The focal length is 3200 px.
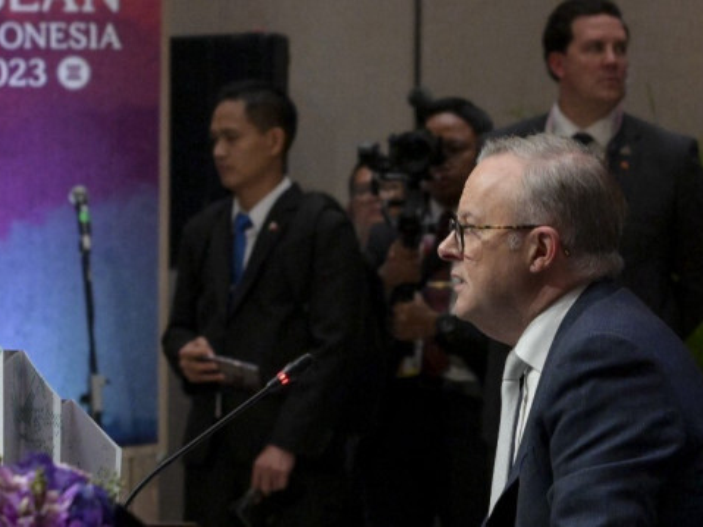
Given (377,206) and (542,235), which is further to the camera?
(377,206)

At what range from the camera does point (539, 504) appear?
140 inches

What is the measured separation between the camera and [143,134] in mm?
8583

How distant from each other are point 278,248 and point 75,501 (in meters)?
5.01

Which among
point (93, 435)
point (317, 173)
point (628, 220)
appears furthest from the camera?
point (317, 173)

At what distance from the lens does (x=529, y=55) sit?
35.4ft

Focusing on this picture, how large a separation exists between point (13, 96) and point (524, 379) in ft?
14.7

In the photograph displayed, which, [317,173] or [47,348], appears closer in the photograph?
[47,348]

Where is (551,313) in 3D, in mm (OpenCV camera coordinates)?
(246, 62, 3954)

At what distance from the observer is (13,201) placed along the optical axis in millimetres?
8331

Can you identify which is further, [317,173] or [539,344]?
[317,173]

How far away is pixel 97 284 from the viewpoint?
8449 mm

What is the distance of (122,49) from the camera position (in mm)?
8456

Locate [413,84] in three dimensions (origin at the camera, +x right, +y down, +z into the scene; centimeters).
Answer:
(21, -60, 1076)

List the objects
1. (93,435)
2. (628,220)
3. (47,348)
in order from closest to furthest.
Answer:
1. (93,435)
2. (628,220)
3. (47,348)

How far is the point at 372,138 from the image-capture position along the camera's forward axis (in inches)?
422

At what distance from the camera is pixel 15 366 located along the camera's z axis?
362 cm

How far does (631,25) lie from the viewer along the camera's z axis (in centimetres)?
1047

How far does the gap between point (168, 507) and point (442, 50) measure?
186 centimetres

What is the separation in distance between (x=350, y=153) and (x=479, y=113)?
2.57 metres

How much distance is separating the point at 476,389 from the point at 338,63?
3373 mm

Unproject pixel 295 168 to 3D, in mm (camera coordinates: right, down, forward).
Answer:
(-185, -317, 10639)

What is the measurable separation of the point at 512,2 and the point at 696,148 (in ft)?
12.3
